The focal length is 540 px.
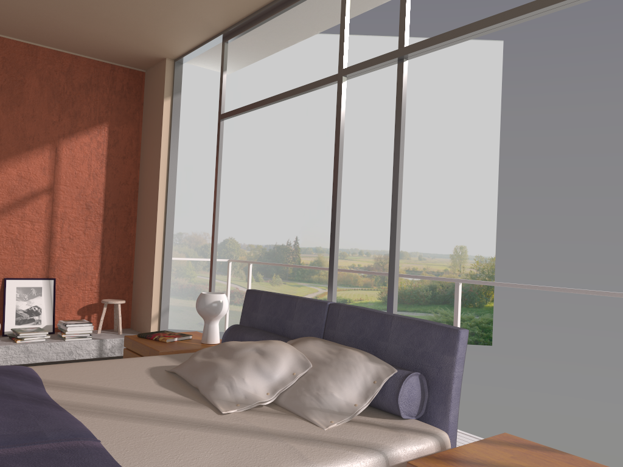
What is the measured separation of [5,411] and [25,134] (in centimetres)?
413

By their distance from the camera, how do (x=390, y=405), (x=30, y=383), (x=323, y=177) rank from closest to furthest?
(x=390, y=405), (x=30, y=383), (x=323, y=177)

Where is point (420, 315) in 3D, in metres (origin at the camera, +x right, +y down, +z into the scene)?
(4.50, 3.37, 22.25)

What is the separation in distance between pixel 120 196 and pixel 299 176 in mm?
16850

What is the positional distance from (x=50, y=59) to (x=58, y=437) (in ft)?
15.8

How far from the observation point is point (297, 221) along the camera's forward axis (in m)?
22.5

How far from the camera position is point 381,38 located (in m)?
22.7

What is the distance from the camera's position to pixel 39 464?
1.52 meters

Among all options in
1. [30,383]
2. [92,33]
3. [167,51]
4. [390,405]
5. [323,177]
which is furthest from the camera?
[323,177]

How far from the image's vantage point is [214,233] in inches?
191

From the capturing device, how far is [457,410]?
2190 millimetres

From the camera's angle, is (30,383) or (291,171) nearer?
(30,383)

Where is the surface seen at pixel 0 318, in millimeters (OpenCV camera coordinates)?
(-3000, 818, 5200)

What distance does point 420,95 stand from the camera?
73.9 feet

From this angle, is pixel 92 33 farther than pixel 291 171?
No

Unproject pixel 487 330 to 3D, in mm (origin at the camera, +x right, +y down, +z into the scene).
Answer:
(7209, 3986, 22159)

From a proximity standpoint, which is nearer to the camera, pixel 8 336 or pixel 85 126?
pixel 8 336

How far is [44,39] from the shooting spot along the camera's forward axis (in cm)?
526

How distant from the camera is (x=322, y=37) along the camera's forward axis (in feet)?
74.6

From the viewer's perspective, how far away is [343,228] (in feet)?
73.6

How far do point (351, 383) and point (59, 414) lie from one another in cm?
111

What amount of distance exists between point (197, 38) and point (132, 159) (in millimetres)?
1648

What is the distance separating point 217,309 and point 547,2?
257 centimetres
